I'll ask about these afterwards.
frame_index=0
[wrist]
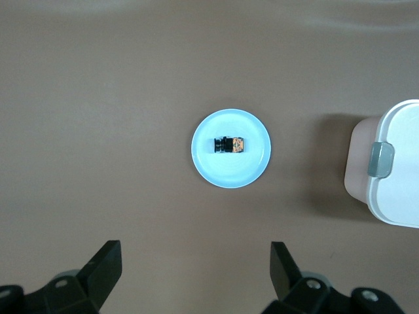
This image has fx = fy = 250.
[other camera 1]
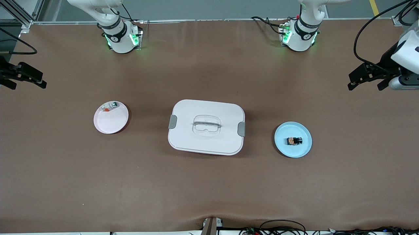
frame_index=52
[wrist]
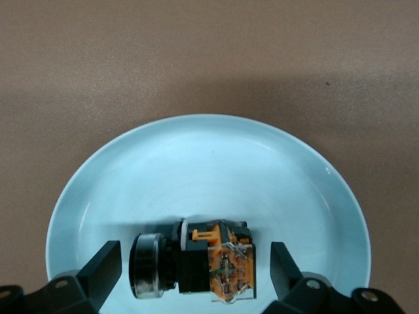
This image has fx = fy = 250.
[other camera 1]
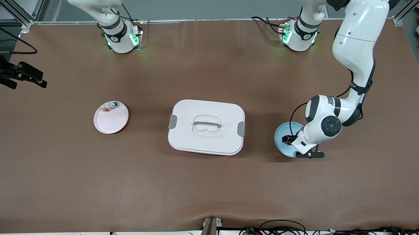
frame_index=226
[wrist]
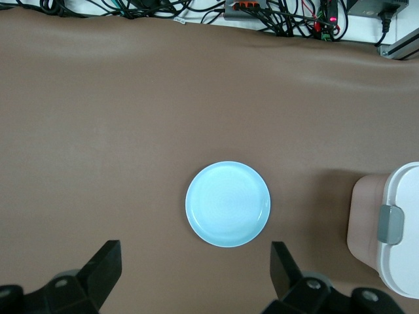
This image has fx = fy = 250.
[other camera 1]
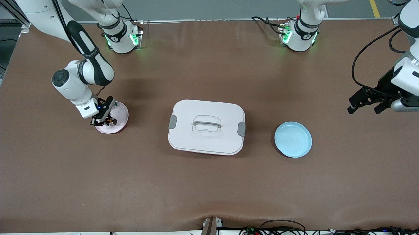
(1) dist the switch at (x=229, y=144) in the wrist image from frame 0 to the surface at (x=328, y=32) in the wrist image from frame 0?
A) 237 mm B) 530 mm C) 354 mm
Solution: C
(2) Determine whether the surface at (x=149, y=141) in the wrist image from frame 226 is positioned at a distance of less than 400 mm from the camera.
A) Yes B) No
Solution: B
